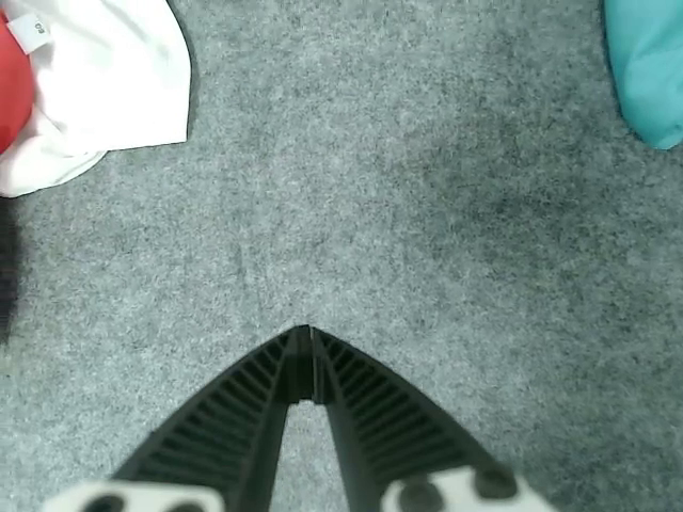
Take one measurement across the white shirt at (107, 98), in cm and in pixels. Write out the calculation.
Physical size ≈ 7.7 cm
Edges: (36, 98), (189, 98)
Size in pixels = 189 - 36 = 153 px
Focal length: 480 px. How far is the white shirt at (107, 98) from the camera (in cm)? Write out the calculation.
Depth = focal length · physical size / size in pixels = 480 · 7.7 / 153 = 24.2 cm
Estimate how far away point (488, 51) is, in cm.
23.6
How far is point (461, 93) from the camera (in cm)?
23.8
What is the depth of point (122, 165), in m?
0.265
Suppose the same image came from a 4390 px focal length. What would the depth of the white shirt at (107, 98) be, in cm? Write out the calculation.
Depth = focal length · physical size / size in pixels = 4390 · 7.7 / 153 = 220.9 cm
